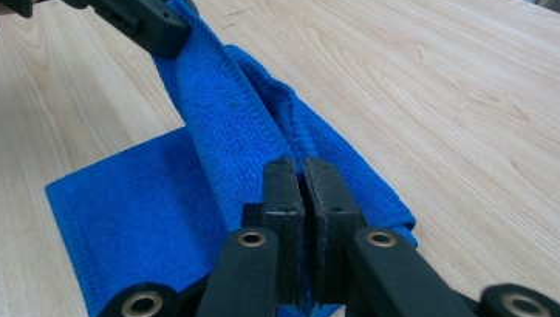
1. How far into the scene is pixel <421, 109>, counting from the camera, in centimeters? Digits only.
26.4
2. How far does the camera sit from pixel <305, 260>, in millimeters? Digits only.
83
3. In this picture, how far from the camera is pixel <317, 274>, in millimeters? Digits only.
76
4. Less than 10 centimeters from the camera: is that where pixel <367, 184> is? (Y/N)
N.
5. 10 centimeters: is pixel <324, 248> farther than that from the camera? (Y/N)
N.
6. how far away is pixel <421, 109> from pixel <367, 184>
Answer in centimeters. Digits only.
12.0
